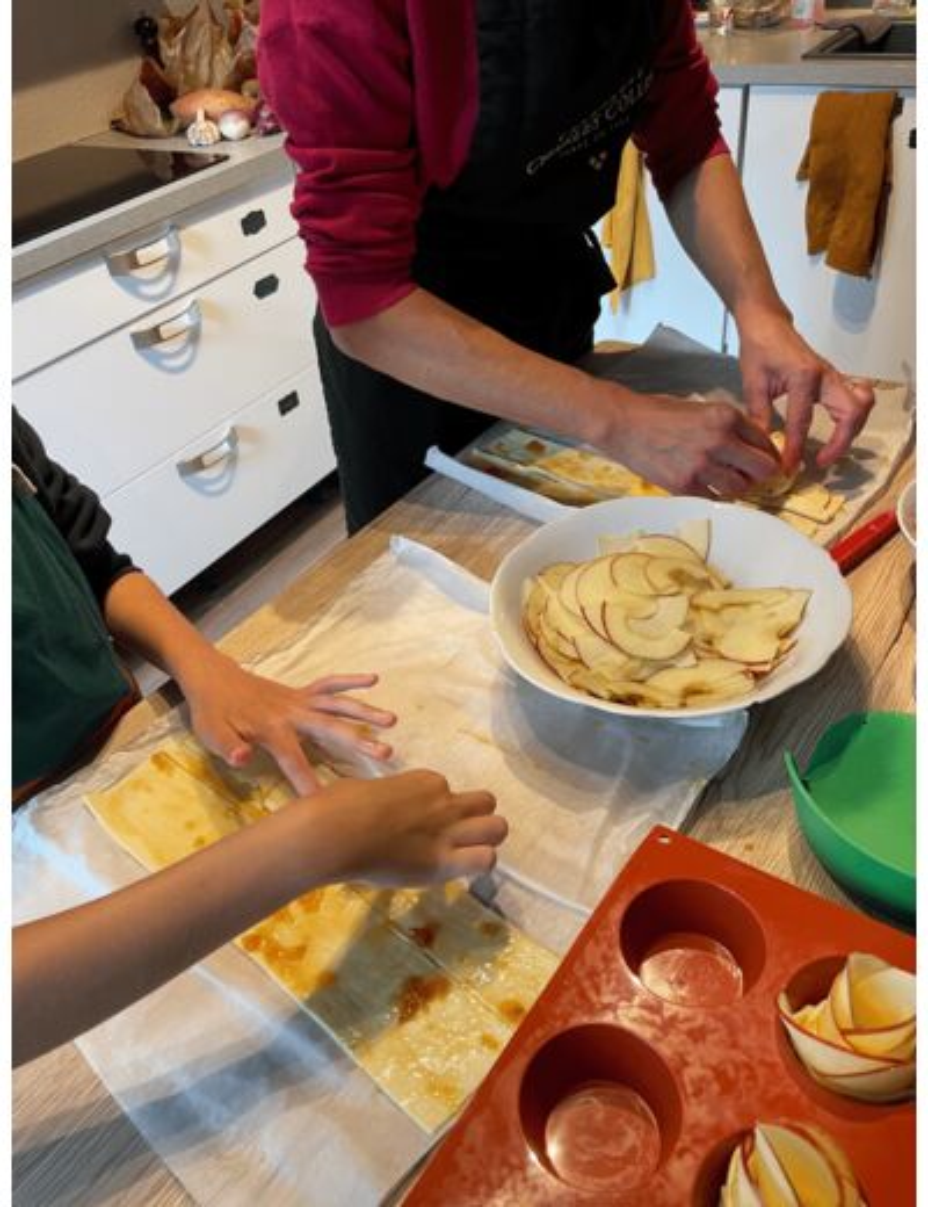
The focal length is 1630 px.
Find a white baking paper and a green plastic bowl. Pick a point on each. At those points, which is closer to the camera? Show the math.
White baking paper: at (718, 384), depth ≈ 129.0 cm
Green plastic bowl: at (864, 806), depth ≈ 87.1 cm
Depths: 87.1 < 129.0
Answer: green plastic bowl
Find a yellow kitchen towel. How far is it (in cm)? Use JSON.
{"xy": [847, 177], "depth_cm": 198.3}
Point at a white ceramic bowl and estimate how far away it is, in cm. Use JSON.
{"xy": [731, 555], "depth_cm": 103.3}
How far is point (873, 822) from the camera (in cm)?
86.3
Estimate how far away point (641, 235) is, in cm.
221.7
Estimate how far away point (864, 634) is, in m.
1.003
